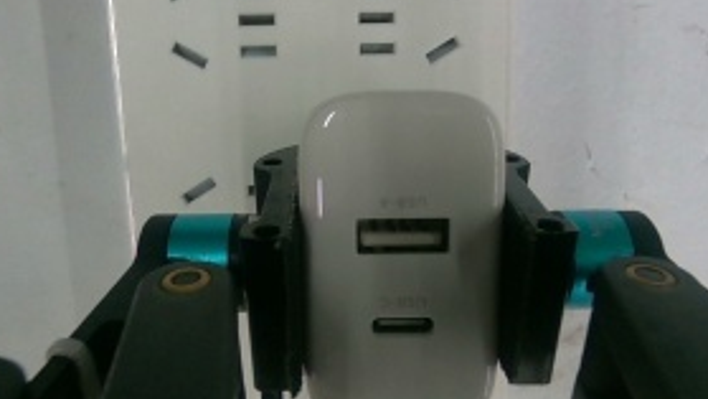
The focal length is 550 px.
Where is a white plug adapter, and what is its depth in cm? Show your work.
Location: (399, 153)
Edges: (308, 259), (496, 259)
Size in the image = 496 - 308 = 188 px
True size ≈ 2.5 cm
Depth = focal length · true size / size in the image = 550 · 2.5 / 188 = 7.3 cm
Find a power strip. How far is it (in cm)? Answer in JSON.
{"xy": [280, 13], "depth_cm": 11.6}
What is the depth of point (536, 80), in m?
0.153
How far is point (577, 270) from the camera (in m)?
0.075
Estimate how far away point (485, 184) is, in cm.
7.1
